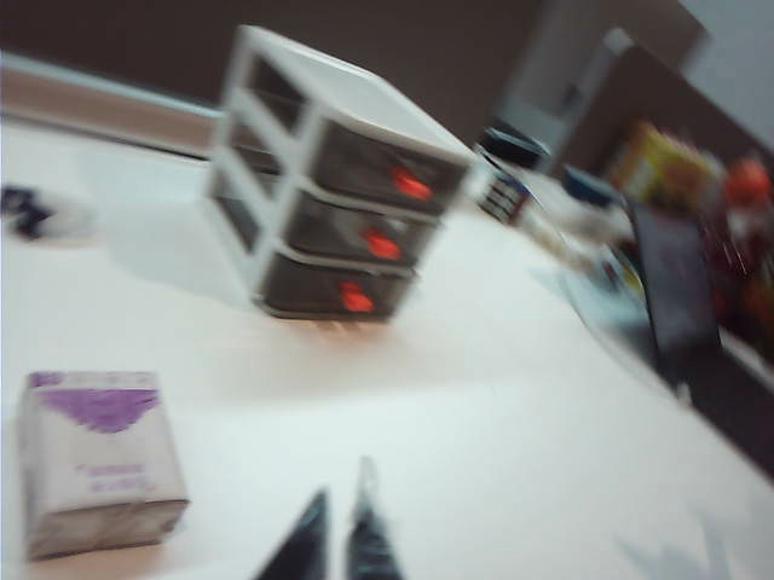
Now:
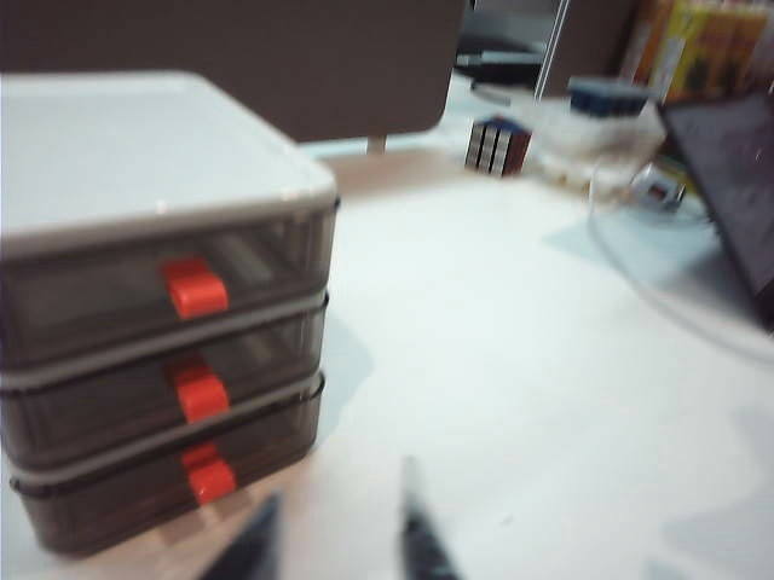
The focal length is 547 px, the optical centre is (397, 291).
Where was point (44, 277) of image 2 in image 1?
[362, 151]
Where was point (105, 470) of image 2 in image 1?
[317, 268]
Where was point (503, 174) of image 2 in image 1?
[504, 221]
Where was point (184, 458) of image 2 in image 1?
[343, 284]
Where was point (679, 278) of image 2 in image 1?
[611, 328]
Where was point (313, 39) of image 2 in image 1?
[413, 77]
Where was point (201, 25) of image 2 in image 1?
[349, 41]
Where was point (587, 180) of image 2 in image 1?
[562, 243]
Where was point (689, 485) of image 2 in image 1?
[598, 414]
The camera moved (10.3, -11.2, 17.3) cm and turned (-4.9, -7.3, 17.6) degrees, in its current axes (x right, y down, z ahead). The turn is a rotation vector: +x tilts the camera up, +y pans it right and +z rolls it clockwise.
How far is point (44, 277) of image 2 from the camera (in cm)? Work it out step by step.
Same point in image 1: (362, 151)
Lens distortion: small
Corrected for the turn = (362, 151) rotated by (4.9, 7.3, -17.6) degrees = (382, 108)
Disparity in x = 382 - 44 = 338 px
Pixels from centre = 382 - 397 = -15 px
Depth = (focal length * move right - pixels from centre * move ahead) / disparity = (547 * 10.3 - (-15) * 17.3) / 338 = (5634.1 - (-259.5)) / 338 = 5893.6 / 338 = 17.4 cm
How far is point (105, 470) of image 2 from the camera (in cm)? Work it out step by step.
Same point in image 1: (317, 268)
Lens distortion: small
Corrected for the turn = (317, 268) rotated by (4.9, 7.3, -17.6) degrees = (376, 237)
Disparity in x = 376 - 105 = 271 px
Pixels from centre = 376 - 397 = -21 px
Depth = (focal length * move right - pixels from centre * move ahead) / disparity = (547 * 10.3 - (-21) * 17.3) / 271 = (5634.1 - (-363.3)) / 271 = 5997.4 / 271 = 22.1 cm
